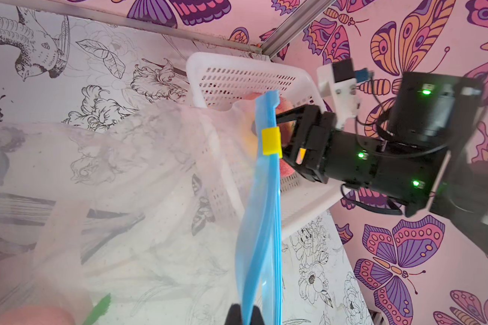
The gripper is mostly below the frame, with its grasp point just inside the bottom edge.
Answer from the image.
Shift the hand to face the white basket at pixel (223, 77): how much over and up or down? Go 3.5 cm to the left and 3.9 cm up.
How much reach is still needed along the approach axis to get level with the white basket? Estimated 36.4 cm.
